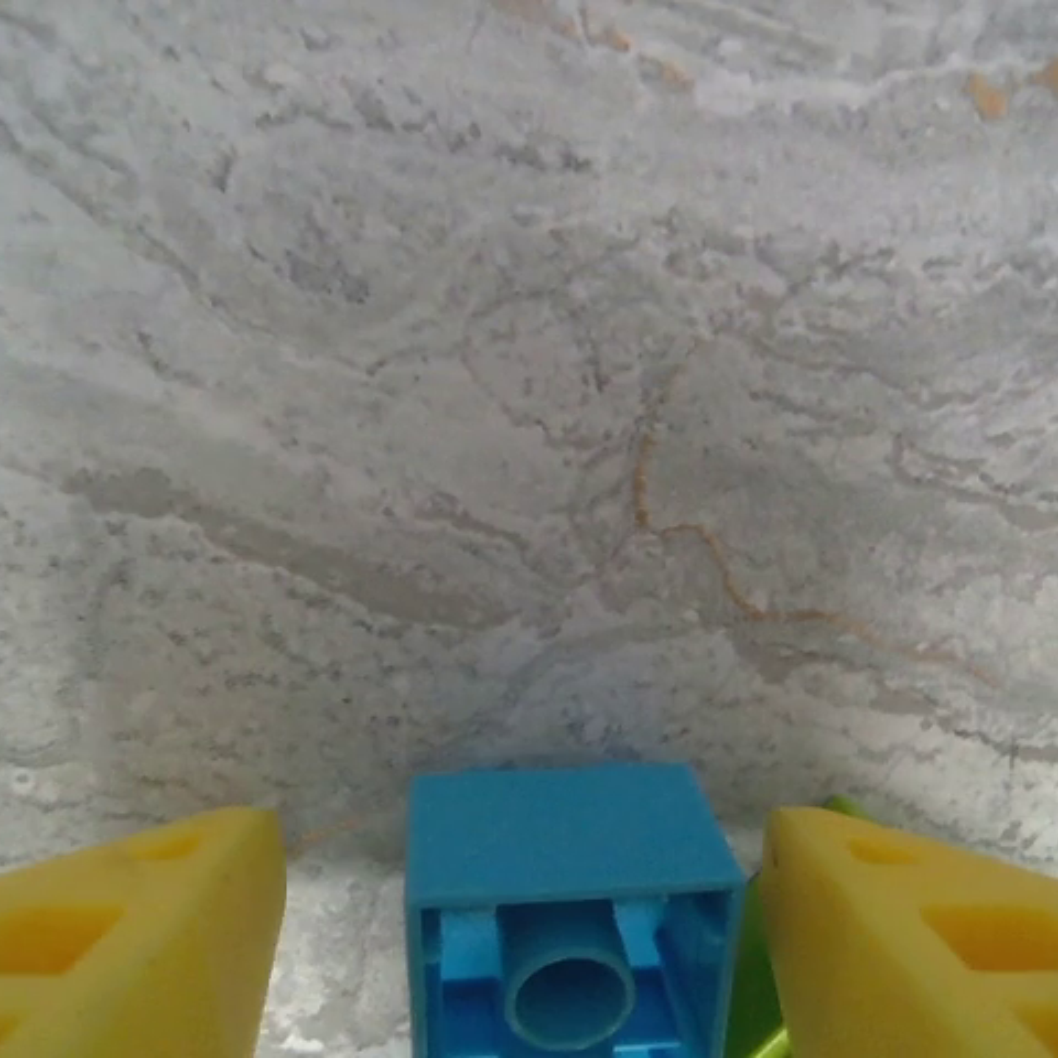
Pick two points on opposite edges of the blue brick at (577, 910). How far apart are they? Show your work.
True size ≈ 3.1 cm
Edges: (406, 910), (741, 910)
Size in pixels = 741 − 406 = 335 px
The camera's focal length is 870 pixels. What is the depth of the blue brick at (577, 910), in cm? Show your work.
Distance = focal length × true size / size in pixels = 870 × 3.1 / 335 = 8.1 cm
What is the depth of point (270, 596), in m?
0.091
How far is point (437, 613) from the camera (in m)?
0.094
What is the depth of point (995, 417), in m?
0.093
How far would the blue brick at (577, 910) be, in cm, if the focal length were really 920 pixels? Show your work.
Distance = focal length × true size / size in pixels = 920 × 3.1 / 335 = 8.5 cm
